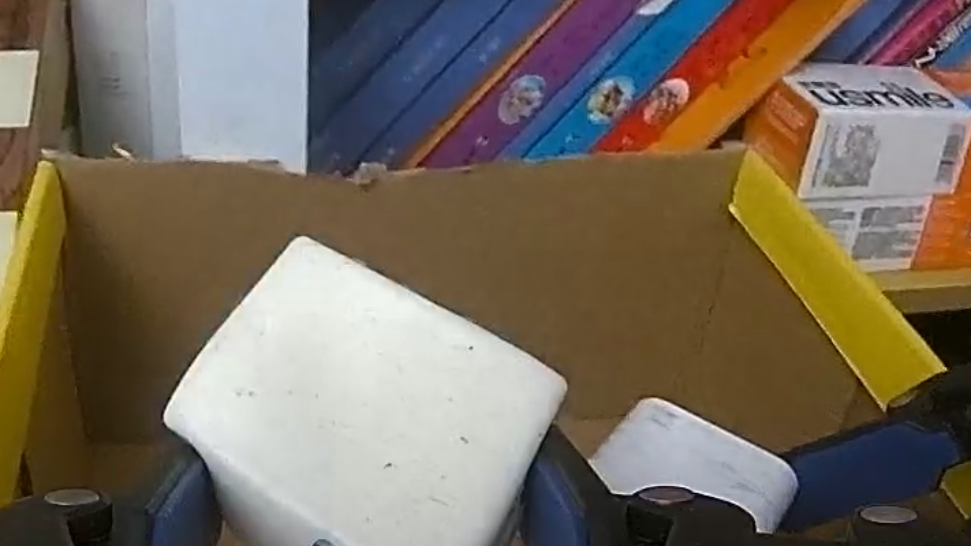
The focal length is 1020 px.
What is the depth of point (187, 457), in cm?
13.3
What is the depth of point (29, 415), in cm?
24.4
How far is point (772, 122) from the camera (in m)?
0.404
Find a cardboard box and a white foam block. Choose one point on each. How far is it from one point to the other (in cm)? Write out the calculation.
Cardboard box: pixel (848, 133), depth ≈ 37.8 cm
White foam block: pixel (362, 429), depth ≈ 13.8 cm
Difference across the image ≈ 20.0 cm
Depth difference = 37.8 - 13.8 = 24.0 cm
Straight-line distance = √(difference across the image² + depth difference²) = √(20.0² + 24.0²) = 31.2 cm
